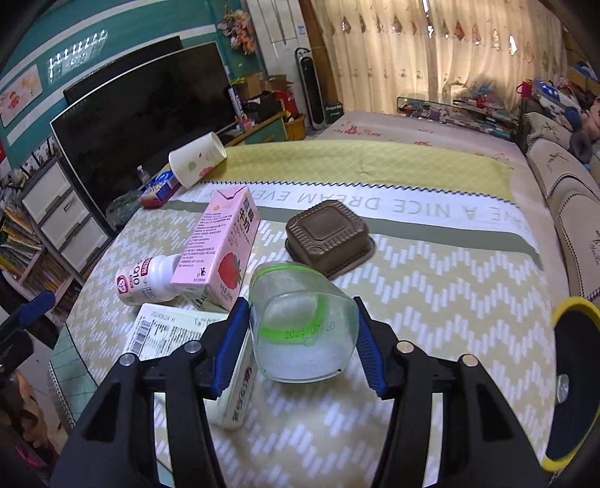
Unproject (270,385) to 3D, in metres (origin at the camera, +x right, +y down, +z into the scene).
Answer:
(-0.020, 0.099, 0.142)

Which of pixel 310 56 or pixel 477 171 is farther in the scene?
pixel 310 56

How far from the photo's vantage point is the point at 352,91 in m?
2.234

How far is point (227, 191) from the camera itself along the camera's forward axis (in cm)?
23.8

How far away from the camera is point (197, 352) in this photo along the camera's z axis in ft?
0.230

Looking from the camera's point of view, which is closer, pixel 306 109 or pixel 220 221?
pixel 220 221

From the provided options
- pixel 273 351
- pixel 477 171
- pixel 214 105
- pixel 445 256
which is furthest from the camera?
pixel 214 105

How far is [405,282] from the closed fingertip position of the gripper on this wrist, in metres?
0.099

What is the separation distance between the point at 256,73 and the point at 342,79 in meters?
1.083

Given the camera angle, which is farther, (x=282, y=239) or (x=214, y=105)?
(x=214, y=105)

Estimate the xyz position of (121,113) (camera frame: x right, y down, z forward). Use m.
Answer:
(-1.234, -0.931, 1.047)

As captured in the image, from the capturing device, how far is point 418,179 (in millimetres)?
241

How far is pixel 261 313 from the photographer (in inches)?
3.93

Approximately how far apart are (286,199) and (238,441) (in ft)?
0.846

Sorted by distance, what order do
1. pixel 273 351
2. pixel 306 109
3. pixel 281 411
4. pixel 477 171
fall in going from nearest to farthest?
pixel 273 351, pixel 281 411, pixel 477 171, pixel 306 109

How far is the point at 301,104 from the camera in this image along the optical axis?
2137mm

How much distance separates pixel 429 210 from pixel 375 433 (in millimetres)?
212

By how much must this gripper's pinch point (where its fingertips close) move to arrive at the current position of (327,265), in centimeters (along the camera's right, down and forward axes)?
(2.3, -2.1, 5.8)

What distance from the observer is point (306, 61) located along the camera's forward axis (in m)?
1.713

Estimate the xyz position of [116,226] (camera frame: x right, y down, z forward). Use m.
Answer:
(-1.189, -0.131, 1.168)

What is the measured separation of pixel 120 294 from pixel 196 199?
203 mm

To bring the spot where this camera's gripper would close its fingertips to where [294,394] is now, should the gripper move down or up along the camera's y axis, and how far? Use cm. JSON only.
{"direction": "down", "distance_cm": 6.5}

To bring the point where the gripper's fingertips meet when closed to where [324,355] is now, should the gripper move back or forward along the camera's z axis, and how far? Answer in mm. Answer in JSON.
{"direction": "back", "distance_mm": 28}

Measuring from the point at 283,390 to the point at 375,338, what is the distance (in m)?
0.095

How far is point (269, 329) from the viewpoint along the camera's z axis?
99mm

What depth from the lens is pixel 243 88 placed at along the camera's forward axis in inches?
65.87

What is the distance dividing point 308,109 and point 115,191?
78.03 inches
